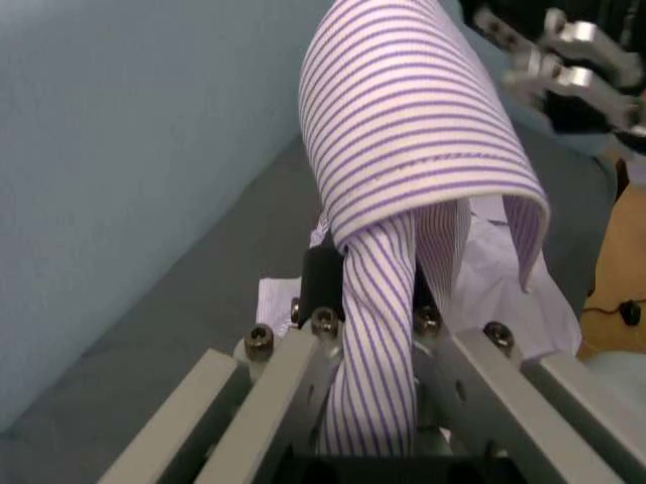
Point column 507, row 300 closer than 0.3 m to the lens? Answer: No
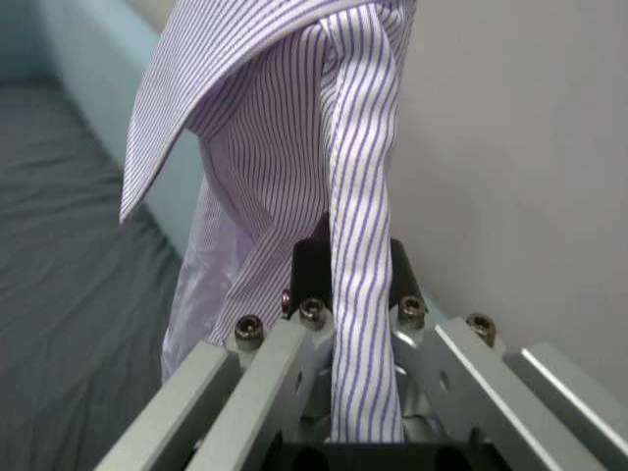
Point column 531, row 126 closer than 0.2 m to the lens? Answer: No
